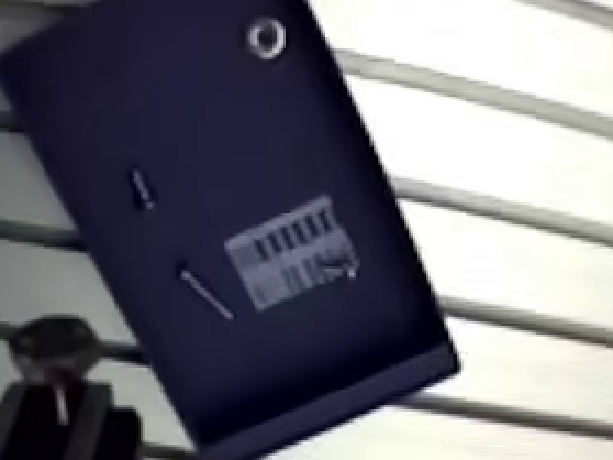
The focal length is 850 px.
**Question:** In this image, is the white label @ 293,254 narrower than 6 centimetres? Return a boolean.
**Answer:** True

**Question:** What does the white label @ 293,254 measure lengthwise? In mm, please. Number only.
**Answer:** 50

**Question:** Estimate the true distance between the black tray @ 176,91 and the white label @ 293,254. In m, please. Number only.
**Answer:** 0.088

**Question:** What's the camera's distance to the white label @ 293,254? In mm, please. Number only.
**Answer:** 371

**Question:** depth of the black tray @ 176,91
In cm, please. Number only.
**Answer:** 34.8

